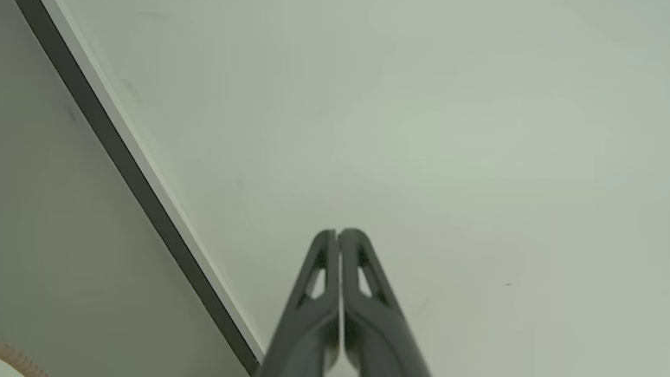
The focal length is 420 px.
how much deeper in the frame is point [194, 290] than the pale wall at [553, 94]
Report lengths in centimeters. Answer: 24.8 centimetres.
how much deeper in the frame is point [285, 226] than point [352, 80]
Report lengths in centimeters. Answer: 13.3 centimetres.
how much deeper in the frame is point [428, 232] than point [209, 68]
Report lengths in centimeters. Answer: 9.7 centimetres.
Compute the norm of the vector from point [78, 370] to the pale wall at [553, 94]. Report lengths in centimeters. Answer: 77.5 centimetres.
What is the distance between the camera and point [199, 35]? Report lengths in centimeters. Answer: 60.9 centimetres.
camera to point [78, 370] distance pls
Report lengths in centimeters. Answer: 56.1 centimetres.
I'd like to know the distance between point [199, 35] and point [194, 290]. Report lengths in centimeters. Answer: 50.3 centimetres.
